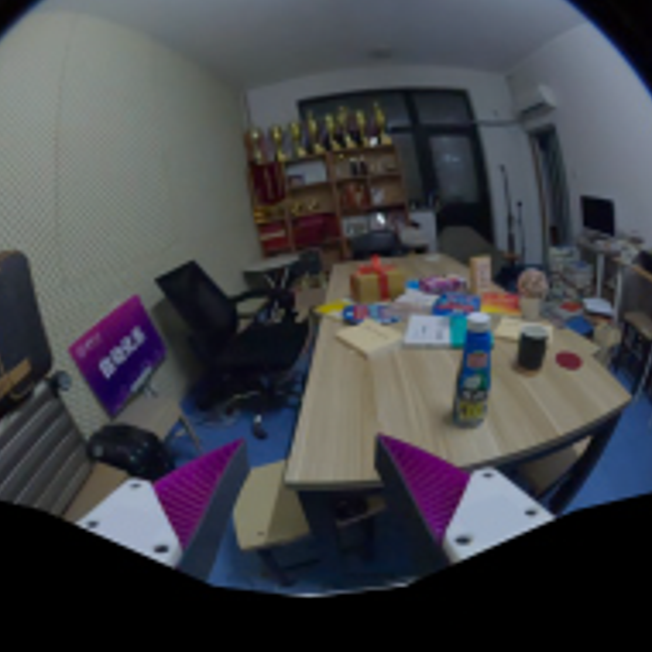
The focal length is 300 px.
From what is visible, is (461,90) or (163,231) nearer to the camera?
(163,231)

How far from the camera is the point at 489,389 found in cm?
47.3

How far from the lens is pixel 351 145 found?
2.992m

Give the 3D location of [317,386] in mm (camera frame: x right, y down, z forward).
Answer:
(-21, 150, 740)

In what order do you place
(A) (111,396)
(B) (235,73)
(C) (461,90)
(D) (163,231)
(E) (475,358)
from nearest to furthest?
(E) (475,358), (A) (111,396), (D) (163,231), (B) (235,73), (C) (461,90)

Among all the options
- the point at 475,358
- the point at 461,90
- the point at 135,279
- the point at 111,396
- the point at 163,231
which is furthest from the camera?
the point at 461,90

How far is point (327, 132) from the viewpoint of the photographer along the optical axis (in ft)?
9.866

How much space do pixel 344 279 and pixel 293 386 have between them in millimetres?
860

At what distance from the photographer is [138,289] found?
149.8 centimetres

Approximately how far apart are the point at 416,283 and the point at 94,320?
61.88 inches

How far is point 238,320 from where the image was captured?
1.966 metres

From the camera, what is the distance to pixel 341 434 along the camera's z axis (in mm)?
556

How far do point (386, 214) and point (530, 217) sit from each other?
7.062 ft

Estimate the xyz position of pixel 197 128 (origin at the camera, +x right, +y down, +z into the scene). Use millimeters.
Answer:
(-1088, -1713, 1992)

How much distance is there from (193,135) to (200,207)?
67.1 cm

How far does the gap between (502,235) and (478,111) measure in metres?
1.759

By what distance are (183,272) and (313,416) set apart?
144.9 cm

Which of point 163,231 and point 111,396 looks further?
point 163,231

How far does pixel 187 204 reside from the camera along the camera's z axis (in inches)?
78.17

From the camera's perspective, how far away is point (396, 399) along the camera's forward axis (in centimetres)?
62.9

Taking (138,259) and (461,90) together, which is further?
(461,90)

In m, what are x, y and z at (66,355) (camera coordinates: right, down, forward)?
(-1.136, 0.132, 0.938)

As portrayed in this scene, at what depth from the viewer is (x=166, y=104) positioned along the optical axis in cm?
150.0
